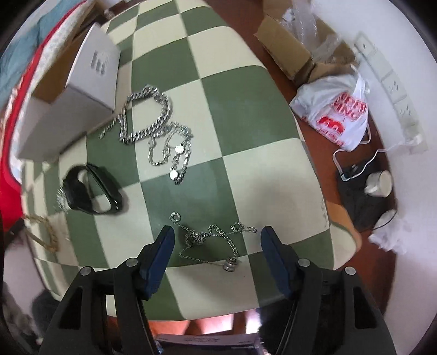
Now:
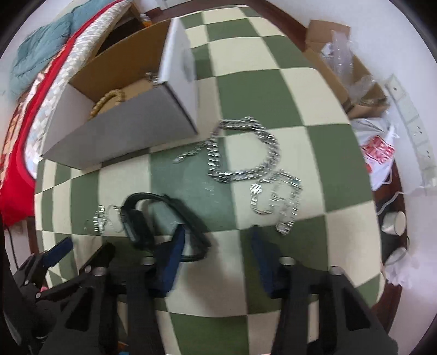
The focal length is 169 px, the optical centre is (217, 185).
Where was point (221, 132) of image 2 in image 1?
[130, 105]
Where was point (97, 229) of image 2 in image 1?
[60, 206]
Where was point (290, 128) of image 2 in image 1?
[186, 84]
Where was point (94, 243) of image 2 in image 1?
[60, 218]
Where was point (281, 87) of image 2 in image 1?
[183, 52]
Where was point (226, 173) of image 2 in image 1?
[129, 137]
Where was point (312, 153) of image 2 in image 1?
[205, 100]
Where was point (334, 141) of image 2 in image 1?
[233, 85]
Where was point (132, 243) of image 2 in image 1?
[70, 204]
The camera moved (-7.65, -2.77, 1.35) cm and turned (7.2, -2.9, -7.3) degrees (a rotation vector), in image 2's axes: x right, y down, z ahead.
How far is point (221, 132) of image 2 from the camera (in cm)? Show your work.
Same point in image 1: (130, 105)
Lens distortion: too large to triangulate
Depth by eye ≈ 14.3 cm
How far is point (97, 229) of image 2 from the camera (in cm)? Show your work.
Same point in image 1: (60, 206)
Lens distortion: too large to triangulate
Depth by eye ≈ 15.2 cm
